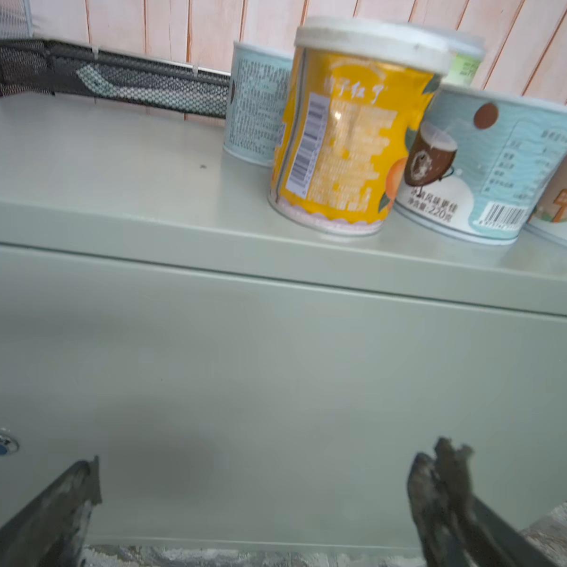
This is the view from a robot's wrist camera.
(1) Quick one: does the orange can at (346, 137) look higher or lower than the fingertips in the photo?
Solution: Higher.
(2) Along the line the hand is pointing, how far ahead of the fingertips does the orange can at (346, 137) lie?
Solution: ~8 cm.
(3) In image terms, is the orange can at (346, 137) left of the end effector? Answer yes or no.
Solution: No.
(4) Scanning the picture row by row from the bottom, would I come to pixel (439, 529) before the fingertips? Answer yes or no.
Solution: Yes.
